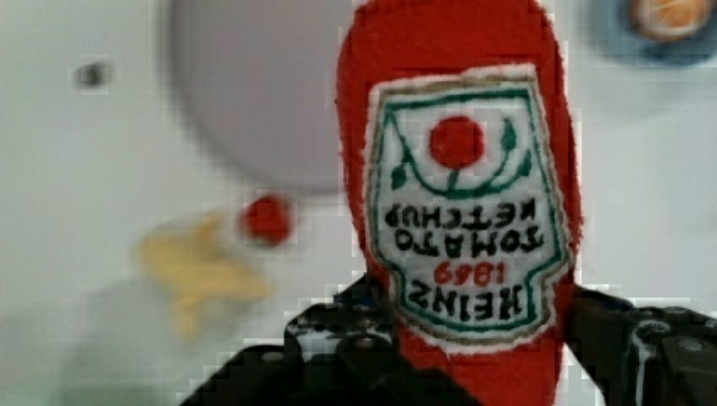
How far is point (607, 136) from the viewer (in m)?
0.433

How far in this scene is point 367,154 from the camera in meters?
0.135

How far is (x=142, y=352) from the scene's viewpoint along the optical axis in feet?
1.430

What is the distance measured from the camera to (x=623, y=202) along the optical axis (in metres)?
0.426

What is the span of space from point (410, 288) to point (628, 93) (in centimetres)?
38.0

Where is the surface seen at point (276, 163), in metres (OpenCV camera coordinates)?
(-0.077, -0.029, 0.447)

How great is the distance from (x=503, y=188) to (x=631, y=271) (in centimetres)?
34.4

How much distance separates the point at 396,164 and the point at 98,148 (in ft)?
1.318

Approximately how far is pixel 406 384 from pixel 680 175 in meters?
0.427

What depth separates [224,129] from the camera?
45.1 cm

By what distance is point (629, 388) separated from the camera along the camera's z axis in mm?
121

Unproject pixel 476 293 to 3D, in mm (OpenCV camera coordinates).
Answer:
(29, 25, 137)

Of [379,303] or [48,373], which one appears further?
[48,373]

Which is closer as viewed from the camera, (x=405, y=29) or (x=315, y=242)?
(x=405, y=29)

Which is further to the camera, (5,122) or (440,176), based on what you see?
(5,122)

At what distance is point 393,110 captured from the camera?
13.0 centimetres

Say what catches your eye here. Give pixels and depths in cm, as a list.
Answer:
- ketchup (457, 195): 13.1 cm

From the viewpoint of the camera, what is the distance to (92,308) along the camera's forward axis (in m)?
0.441
